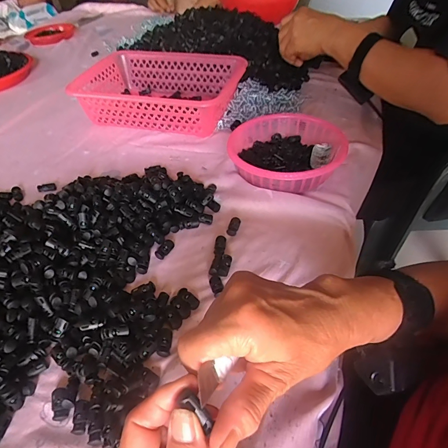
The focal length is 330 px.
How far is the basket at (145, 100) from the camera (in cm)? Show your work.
Edge pixels: (66, 87), (232, 97)
Physical span ≈ 33.5 cm
Span in pixels = sqrt((232 - 66)^2 + (97 - 87)^2) = 166 px
Depth = focal length * physical span / span in pixels = 330 * 33.5 / 166 = 66.6 cm
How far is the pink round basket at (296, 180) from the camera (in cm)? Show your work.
Edge pixels: (227, 140), (345, 159)
Physical span ≈ 18.5 cm
Span in pixels = sqrt((345 - 227)^2 + (159 - 140)^2) = 120 px
Depth = focal length * physical span / span in pixels = 330 * 18.5 / 120 = 50.9 cm
